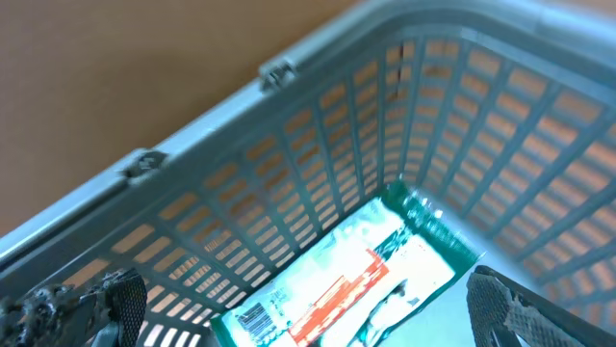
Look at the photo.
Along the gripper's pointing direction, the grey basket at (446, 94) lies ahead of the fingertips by 216 mm.
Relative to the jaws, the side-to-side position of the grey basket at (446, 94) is 125 mm to the right.
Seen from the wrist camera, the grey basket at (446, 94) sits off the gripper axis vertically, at 12 mm up.
